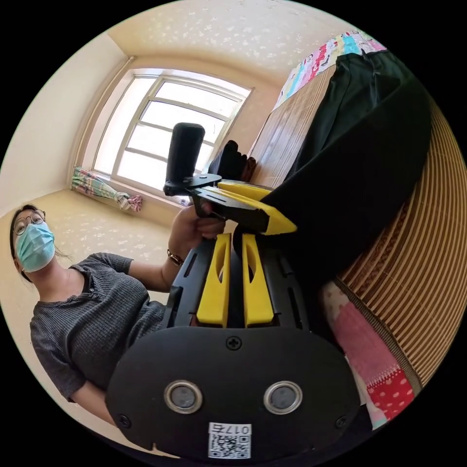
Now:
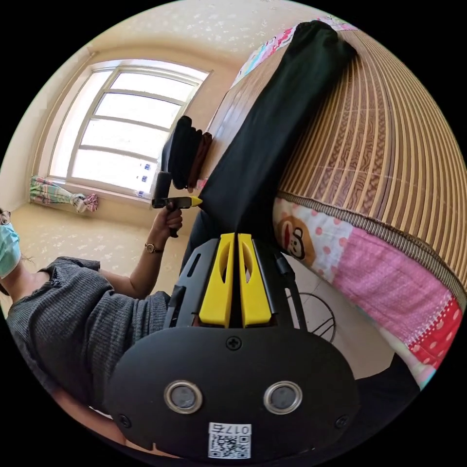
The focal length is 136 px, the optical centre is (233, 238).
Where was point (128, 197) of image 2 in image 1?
[171, 203]
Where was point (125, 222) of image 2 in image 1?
[167, 226]
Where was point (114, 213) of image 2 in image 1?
[157, 216]
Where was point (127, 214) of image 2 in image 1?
[170, 219]
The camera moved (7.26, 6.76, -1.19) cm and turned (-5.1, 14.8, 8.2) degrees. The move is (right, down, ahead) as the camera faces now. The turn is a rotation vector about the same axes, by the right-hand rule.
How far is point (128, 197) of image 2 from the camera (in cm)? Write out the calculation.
Same point in image 1: (171, 203)
Lens distortion: too large to triangulate
Estimated depth ≈ 144.7 cm
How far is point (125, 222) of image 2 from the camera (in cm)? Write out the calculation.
Same point in image 1: (167, 226)
Lens distortion: too large to triangulate
Estimated depth ≈ 155.9 cm
